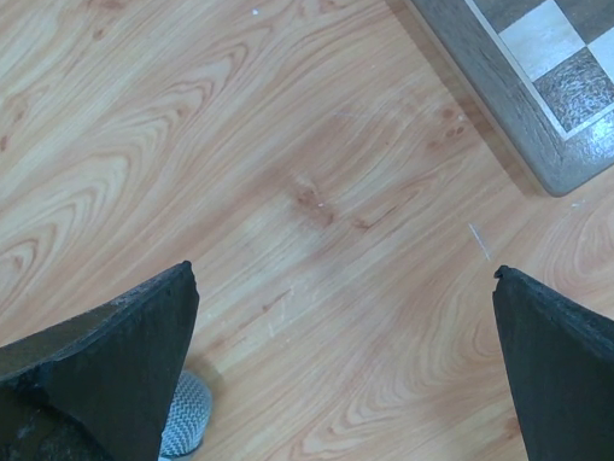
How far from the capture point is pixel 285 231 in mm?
309

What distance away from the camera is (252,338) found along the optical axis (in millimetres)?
318

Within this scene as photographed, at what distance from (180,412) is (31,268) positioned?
14.8cm

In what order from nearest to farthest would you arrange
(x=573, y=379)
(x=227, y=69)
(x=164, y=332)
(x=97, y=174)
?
(x=573, y=379), (x=164, y=332), (x=227, y=69), (x=97, y=174)

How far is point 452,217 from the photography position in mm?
284

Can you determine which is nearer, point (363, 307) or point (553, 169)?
point (553, 169)

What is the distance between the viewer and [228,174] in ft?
1.035

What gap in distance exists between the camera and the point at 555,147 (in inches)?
9.68

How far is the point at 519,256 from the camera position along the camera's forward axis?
0.277 metres

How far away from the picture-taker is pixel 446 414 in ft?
0.958

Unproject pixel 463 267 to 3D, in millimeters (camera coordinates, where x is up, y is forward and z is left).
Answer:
(-20, 285, -87)

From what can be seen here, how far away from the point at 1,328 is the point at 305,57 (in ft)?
0.875

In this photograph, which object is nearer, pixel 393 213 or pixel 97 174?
pixel 393 213

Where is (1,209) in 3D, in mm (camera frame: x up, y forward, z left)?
(14, 356, 199)

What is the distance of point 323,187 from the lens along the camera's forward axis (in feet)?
0.989

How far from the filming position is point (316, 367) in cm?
30.9

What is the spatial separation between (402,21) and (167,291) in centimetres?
22.2

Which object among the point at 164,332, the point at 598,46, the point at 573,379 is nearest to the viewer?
the point at 573,379

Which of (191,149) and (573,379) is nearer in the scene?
(573,379)

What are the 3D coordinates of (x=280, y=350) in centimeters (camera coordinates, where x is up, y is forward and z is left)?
(-7.1, 31.4, 1.5)

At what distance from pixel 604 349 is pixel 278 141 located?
0.795ft

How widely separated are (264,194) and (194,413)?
5.03 inches

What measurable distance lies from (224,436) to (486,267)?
18.8cm
